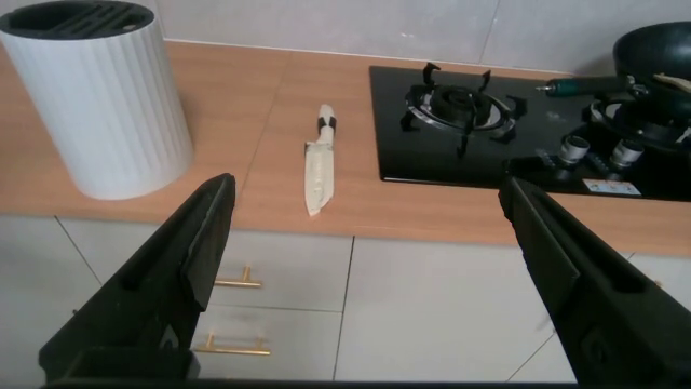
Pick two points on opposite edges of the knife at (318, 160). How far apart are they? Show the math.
True size ≈ 4.3 cm
Opposite edges: (304, 160), (332, 160)
Size in pixels = 332 - 304 = 28 px
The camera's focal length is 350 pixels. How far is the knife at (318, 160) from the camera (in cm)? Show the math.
Depth = focal length · true size / size in pixels = 350 · 4.3 / 28 = 53.8 cm
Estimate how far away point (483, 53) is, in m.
0.935
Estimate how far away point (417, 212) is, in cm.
49.6
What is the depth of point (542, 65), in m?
0.958
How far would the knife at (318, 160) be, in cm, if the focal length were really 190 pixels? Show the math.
Depth = focal length · true size / size in pixels = 190 · 4.3 / 28 = 29.2 cm
